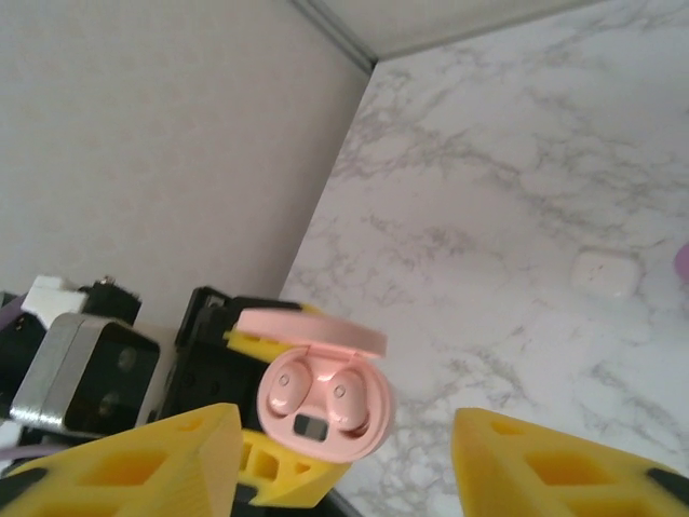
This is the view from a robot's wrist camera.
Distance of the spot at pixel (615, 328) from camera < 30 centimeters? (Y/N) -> N
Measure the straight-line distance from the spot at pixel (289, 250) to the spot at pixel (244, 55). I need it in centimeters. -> Around 37.3 centimeters, point to point.
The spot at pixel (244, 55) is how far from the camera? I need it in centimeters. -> Depth: 75.6 centimeters.
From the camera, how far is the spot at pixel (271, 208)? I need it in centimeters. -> Its depth is about 83.9 centimeters.
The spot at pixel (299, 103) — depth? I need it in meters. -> About 0.841 meters.
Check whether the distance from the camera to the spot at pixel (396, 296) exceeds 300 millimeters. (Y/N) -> Y
